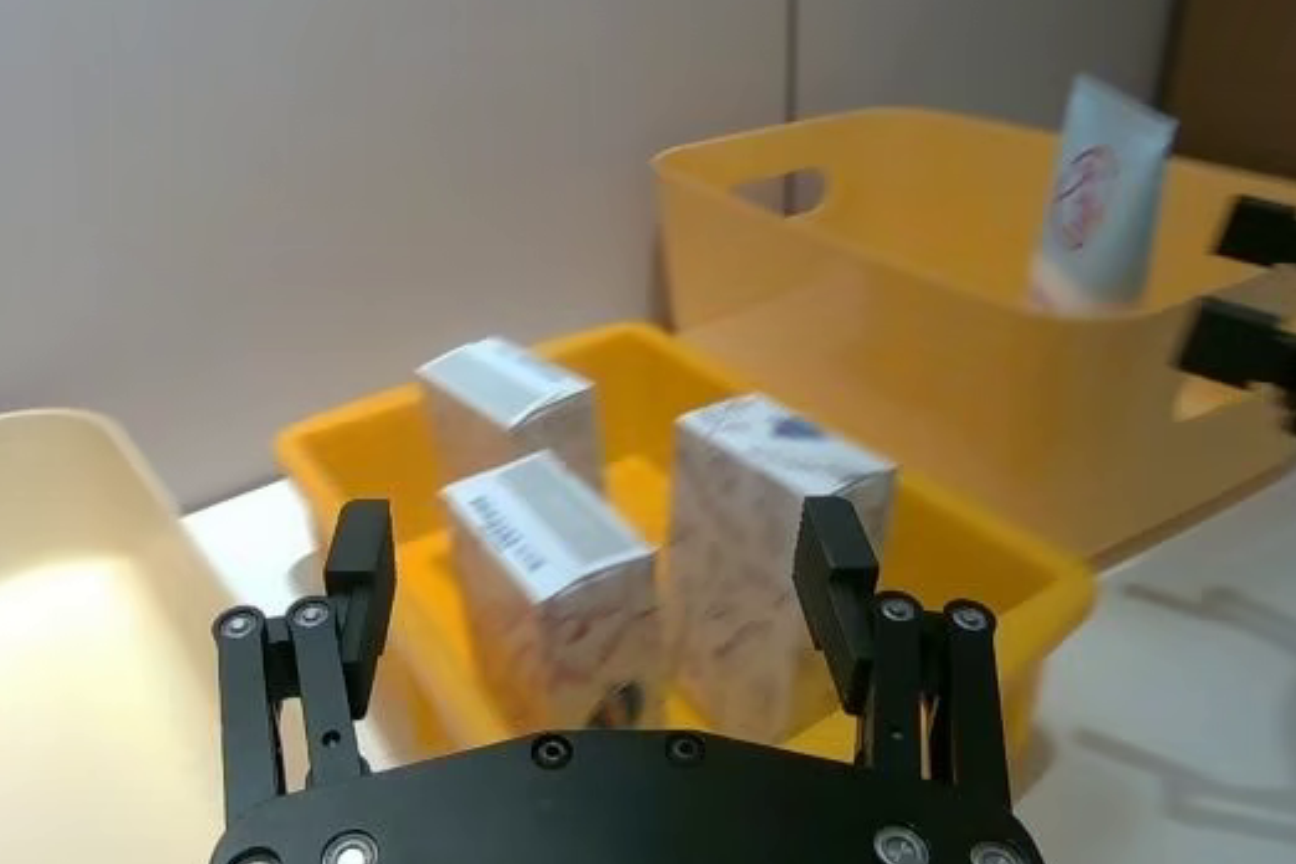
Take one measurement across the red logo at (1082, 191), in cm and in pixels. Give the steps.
Physical span ≈ 3.6 cm
Edge pixels: (1065, 242), (1097, 148)
Span in pixels = √((1097 - 1065)² + (242 - 148)²) = 99 px
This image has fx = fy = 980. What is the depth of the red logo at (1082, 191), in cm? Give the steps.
Depth = focal length · physical span / span in pixels = 980 · 3.6 / 99 = 35.6 cm
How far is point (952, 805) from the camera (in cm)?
11.9
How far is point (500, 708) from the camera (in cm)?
29.7
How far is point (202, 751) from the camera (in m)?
0.330
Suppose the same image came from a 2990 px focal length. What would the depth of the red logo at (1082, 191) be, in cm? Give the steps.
Depth = focal length · physical span / span in pixels = 2990 · 3.6 / 99 = 108.7 cm
